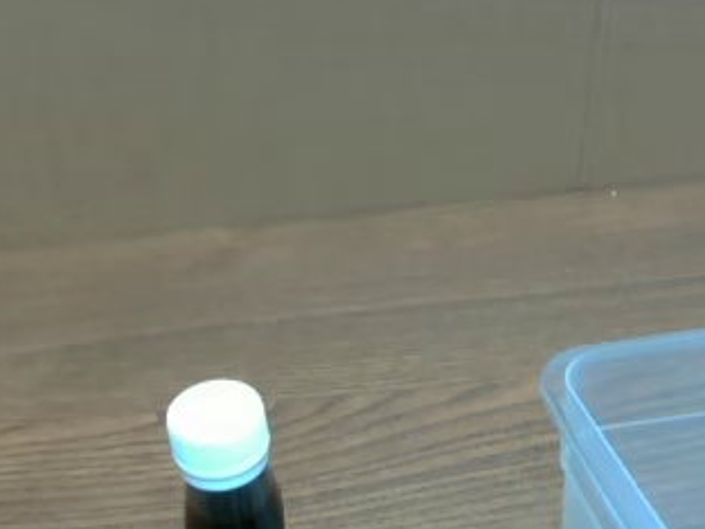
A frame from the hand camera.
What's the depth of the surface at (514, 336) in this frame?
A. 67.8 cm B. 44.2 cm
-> B. 44.2 cm
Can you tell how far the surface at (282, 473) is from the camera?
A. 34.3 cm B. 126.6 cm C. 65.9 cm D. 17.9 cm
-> A. 34.3 cm
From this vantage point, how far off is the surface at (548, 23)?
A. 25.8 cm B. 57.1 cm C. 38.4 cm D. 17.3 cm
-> B. 57.1 cm
